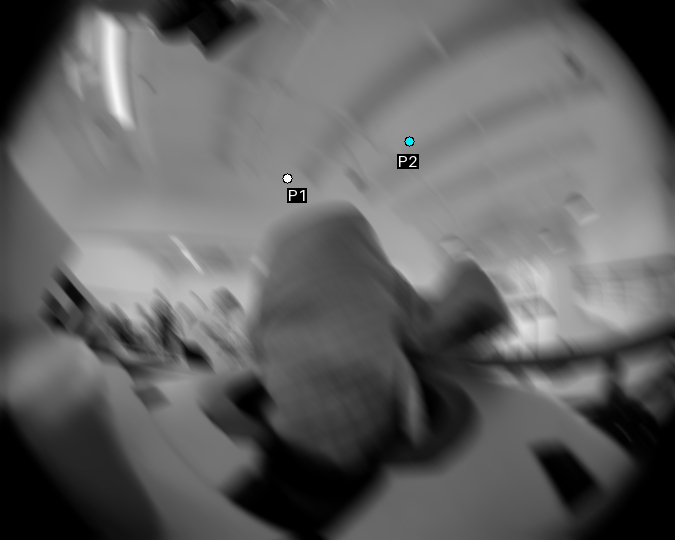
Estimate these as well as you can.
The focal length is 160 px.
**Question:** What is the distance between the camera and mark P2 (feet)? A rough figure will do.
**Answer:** Close to 7 ft.

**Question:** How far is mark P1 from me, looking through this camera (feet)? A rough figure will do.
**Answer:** It's 8 ft away.

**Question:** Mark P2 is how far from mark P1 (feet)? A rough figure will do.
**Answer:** Close to 7 ft.

